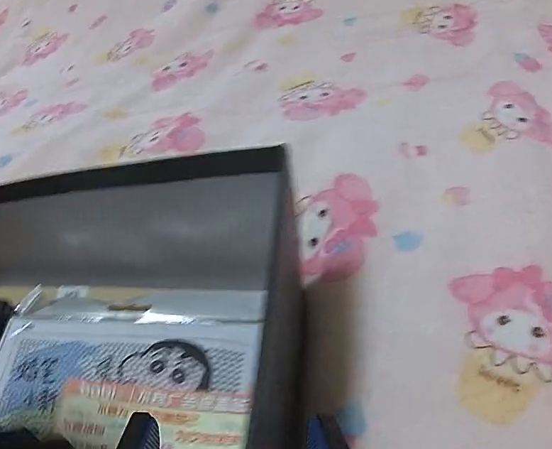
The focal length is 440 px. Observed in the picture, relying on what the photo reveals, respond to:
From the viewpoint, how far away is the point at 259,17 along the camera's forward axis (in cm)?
53.9

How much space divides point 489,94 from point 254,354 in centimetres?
31.0

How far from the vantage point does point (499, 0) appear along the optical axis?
0.420 meters

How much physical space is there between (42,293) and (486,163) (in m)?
0.322

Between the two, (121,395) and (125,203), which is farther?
(125,203)

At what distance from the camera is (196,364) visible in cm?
20.1

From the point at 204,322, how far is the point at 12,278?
0.176 metres

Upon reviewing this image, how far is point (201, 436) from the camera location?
17.3cm

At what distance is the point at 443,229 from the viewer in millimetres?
267

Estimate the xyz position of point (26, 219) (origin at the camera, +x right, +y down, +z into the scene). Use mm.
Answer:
(-156, -9, 246)

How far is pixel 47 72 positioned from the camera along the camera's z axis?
1.947 ft

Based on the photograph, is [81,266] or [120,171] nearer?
[120,171]

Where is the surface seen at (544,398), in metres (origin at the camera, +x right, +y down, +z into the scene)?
(0.130, 0.074, 0.167)

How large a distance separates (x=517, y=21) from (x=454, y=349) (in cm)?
39.3

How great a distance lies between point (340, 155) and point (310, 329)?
15.8 cm

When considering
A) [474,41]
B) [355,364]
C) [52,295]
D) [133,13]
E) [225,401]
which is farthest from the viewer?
[133,13]

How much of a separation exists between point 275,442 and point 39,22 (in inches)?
32.15

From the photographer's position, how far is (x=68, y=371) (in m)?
0.204

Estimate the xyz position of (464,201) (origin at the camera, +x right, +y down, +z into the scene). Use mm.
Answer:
(128, -20, 280)

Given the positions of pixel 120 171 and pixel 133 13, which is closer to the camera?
pixel 120 171

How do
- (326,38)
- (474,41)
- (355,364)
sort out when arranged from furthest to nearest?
(326,38), (474,41), (355,364)

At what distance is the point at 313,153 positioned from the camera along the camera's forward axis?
0.350 metres

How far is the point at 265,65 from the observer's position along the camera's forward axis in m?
0.471
